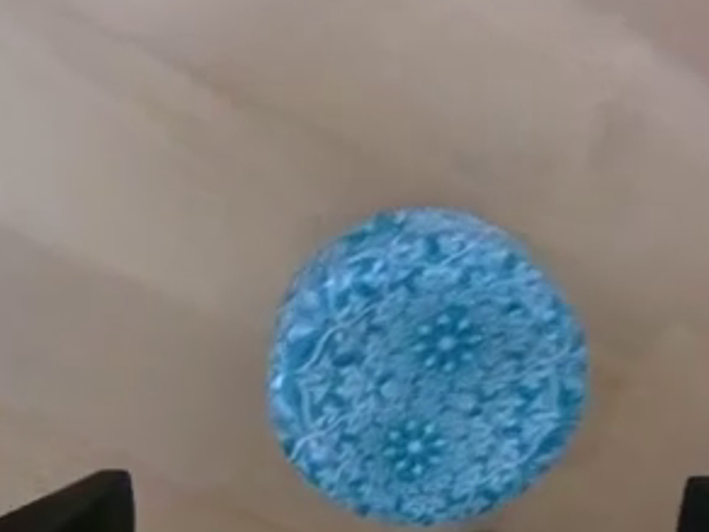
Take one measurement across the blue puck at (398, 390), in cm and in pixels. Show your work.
Actual size ≈ 6.1 cm
Edge pixels: (297, 471), (546, 272)
Size in the image = √((546 - 297)² + (471 - 272)²) = 319 px
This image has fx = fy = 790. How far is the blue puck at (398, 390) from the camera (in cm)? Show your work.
Depth = focal length · actual size / size in the image = 790 · 6.1 / 319 = 15.1 cm
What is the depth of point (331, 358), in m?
0.15
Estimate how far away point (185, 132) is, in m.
0.17
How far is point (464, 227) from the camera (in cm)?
14.6
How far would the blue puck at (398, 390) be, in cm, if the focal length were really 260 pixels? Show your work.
Depth = focal length · actual size / size in the image = 260 · 6.1 / 319 = 5.0 cm
